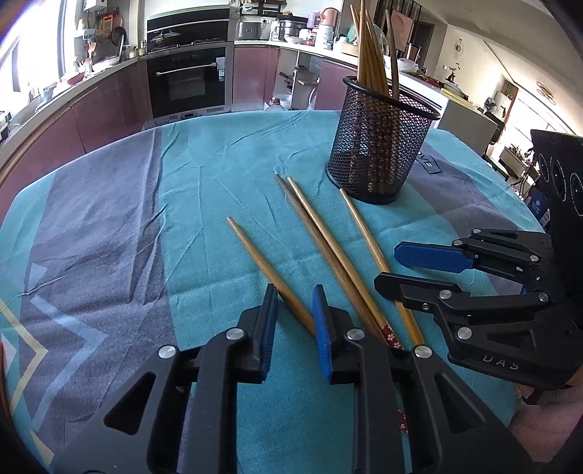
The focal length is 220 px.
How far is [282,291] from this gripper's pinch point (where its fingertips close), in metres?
0.007

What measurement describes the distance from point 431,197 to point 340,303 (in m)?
0.178

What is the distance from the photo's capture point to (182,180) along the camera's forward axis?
0.180 metres

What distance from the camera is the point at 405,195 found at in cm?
21.2

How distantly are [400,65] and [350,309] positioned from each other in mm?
1131

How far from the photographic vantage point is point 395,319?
123 millimetres

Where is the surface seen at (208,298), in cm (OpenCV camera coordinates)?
(-4.9, 3.7, 11.9)

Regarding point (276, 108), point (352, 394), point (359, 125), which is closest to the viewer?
point (352, 394)

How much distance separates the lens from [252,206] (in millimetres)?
170

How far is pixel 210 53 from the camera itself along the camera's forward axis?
141.2cm

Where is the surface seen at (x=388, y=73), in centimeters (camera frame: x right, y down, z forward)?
(36.1, -61.4, 63.5)

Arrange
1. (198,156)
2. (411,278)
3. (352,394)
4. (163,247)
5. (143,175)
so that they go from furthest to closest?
(198,156), (143,175), (163,247), (411,278), (352,394)

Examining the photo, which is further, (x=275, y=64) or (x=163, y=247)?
(x=275, y=64)

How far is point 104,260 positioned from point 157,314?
65mm

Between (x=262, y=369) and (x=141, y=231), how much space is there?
0.134 metres

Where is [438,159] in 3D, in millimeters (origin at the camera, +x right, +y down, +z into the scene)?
(228, -119, 285)

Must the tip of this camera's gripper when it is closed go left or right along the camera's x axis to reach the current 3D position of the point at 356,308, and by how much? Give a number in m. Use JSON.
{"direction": "right", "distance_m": 0.037}

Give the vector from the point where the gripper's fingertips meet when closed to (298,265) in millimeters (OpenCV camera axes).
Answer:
(3, -15, 12)

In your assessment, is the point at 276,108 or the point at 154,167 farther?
the point at 276,108

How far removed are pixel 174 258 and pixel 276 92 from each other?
2.024 metres

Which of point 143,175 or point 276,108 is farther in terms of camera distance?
point 276,108

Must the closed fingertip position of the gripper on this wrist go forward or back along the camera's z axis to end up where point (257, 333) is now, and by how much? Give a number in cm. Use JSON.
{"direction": "back", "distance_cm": 4.8}

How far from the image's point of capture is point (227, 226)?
0.154 metres

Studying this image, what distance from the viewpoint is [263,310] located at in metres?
0.097

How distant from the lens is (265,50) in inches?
61.96

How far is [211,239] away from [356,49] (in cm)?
115.3

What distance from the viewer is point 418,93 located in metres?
0.565
